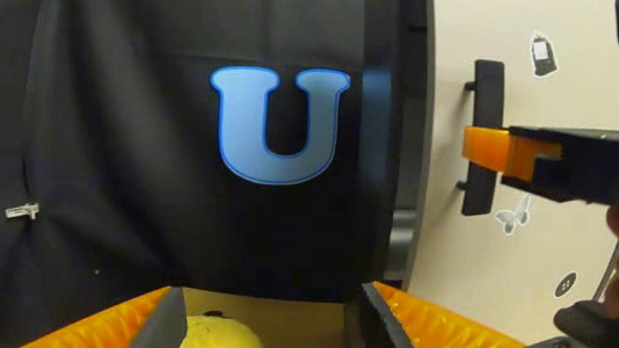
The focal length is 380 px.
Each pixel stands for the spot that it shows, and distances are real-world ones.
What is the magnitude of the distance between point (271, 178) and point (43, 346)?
0.867 metres

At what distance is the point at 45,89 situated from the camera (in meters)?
0.756

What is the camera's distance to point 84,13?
755mm

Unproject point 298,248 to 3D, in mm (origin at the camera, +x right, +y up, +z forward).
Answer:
(-26, -231, 988)

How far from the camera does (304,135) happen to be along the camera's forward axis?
36.58 inches

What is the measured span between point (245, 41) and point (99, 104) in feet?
1.403

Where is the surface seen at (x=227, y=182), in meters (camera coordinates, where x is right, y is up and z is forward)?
(-0.209, -0.028, 0.939)

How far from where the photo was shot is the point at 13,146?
2.299 ft

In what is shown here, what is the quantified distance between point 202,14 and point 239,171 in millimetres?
473

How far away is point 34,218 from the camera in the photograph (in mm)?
792

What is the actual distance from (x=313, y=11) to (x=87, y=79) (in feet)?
2.060

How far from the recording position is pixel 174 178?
3.028 feet

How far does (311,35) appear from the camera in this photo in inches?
34.45

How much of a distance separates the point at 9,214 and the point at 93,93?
1.393ft

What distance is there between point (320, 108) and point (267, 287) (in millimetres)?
578

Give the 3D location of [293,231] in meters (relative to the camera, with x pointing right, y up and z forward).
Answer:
(-0.039, -0.174, 0.978)

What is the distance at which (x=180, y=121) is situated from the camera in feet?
2.937

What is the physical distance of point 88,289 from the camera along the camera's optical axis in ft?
3.125
